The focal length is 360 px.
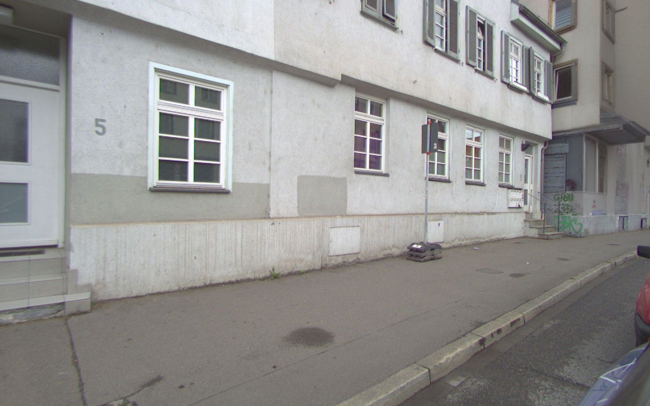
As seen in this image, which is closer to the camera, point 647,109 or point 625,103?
point 625,103

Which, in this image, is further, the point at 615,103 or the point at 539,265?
the point at 615,103

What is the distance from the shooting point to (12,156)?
18.3 ft

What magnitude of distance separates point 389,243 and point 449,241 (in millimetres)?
2413

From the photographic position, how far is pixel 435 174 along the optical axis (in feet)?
30.5

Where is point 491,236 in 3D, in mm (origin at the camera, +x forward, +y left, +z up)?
(10741, -5029, -978)

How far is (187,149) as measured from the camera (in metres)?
5.27

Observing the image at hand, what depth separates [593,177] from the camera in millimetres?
13347

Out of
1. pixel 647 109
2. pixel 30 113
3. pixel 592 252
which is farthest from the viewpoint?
pixel 647 109

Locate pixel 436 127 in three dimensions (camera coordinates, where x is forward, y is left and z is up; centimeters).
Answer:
(778, -244, 160)

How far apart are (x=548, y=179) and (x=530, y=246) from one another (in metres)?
5.95

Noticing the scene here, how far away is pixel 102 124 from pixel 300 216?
3252 millimetres

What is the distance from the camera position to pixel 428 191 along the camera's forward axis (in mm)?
7895

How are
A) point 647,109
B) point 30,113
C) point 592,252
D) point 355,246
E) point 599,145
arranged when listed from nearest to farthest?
point 30,113, point 355,246, point 592,252, point 599,145, point 647,109

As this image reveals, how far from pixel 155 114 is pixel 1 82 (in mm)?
1876

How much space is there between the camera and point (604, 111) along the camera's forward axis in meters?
13.7

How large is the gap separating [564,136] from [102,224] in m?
15.5

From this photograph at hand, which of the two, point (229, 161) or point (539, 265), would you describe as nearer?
point (229, 161)

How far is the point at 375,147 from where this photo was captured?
8179mm

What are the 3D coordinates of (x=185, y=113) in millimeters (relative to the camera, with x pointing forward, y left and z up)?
(5236, 2049, 1269)

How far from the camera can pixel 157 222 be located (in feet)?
15.7

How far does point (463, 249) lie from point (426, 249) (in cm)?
212

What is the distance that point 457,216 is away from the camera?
9657mm
